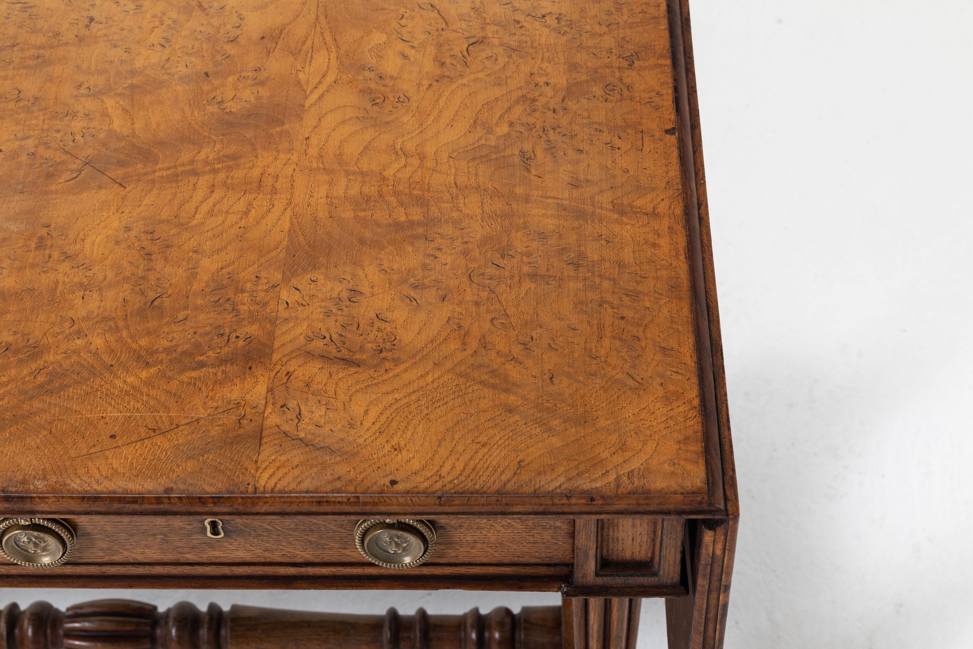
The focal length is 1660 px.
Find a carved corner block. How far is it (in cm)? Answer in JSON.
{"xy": [628, 557], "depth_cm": 98.2}
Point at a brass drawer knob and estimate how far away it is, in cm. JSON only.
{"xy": [395, 541], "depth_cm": 95.7}
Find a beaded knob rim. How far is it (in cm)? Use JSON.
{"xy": [407, 521], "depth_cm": 94.2}
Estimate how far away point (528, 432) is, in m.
0.931
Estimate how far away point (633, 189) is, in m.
1.054
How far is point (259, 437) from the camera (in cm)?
93.2
